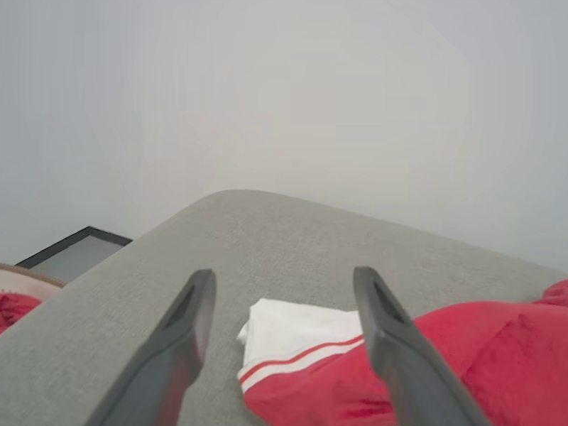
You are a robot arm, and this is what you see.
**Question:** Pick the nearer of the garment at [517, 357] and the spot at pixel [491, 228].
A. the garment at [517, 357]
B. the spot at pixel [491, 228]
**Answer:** A.

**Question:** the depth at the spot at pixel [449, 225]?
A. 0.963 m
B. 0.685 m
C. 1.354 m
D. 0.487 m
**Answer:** B.

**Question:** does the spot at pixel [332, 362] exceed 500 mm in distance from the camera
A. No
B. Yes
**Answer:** A.

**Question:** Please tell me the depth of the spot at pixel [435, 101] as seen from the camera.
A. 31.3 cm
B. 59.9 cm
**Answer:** B.

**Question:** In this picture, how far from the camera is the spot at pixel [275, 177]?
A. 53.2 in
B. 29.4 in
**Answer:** B.

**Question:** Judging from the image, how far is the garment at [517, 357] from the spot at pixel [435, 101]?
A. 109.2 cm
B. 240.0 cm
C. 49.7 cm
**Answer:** C.

